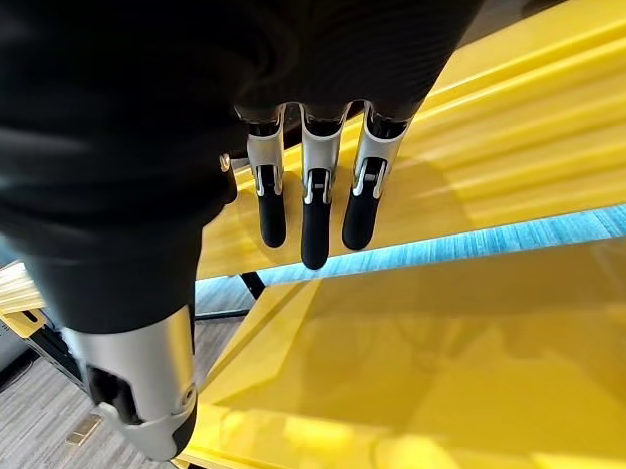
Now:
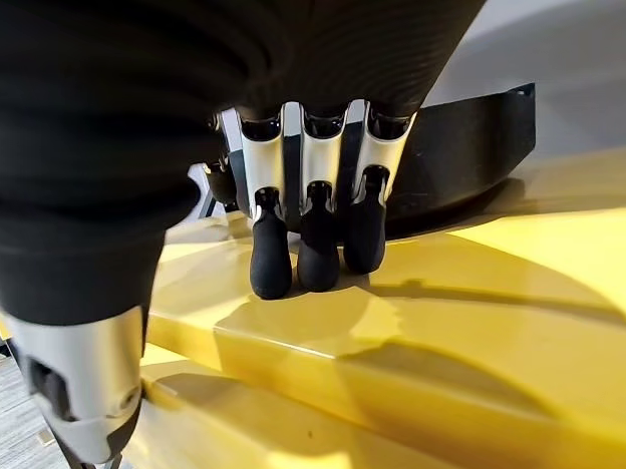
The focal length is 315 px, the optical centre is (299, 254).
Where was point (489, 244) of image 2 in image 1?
hidden
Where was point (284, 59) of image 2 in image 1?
on the gripper
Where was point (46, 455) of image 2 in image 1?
[85, 451]
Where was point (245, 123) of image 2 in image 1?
on the gripper
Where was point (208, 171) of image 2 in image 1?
hidden
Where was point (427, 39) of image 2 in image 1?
on the gripper
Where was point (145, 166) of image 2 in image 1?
on the gripper
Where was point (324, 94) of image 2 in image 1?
on the gripper
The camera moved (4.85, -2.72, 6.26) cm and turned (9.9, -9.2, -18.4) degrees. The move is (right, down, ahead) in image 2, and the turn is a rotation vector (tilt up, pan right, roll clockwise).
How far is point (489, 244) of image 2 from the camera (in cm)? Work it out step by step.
Match in image 1: hidden, so can't triangulate
Estimated depth: about 12.8 cm
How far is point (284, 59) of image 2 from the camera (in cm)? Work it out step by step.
Match in image 1: it moves with the camera, so can't triangulate
Estimated depth: about 6.2 cm
